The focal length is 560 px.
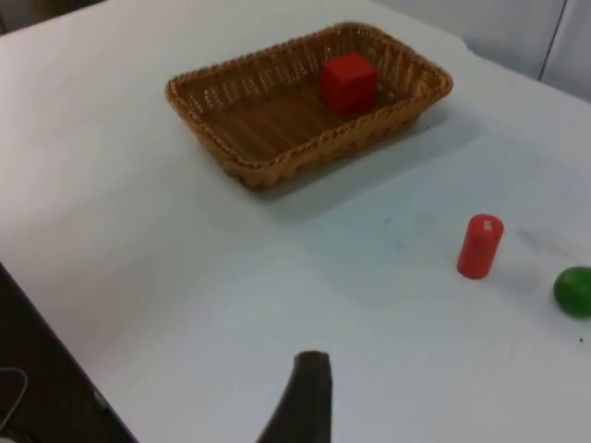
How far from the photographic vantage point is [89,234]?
56.3cm

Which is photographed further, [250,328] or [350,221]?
[350,221]

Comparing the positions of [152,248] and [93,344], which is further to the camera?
[152,248]

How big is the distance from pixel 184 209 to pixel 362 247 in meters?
0.19

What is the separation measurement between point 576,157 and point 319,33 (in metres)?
0.34

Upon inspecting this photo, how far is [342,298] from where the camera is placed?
508mm

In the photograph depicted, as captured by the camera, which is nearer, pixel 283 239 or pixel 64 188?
pixel 283 239

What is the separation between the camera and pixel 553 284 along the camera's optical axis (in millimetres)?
520

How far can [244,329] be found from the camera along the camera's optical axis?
1.589 feet

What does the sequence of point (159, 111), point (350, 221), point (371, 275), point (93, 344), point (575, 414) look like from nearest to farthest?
point (575, 414) < point (93, 344) < point (371, 275) < point (350, 221) < point (159, 111)

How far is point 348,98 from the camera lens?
2.169 feet

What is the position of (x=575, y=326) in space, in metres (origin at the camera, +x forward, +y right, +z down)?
(0.488, 0.242, 0.076)

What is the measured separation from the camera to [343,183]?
24.42 inches

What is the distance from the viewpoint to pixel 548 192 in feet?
2.00

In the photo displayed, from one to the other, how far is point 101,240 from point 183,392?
19.5cm

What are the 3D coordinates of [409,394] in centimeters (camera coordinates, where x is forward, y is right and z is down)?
(44.2, 9.0, 12.3)

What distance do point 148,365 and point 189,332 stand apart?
0.04 metres

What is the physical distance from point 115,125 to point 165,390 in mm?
377

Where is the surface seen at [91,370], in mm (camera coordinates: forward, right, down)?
(456, -163, 107)

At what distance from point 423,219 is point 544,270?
12.3cm

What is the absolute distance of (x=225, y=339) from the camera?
0.48 m

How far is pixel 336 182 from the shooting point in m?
0.62

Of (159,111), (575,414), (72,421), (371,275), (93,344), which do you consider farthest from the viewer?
(72,421)
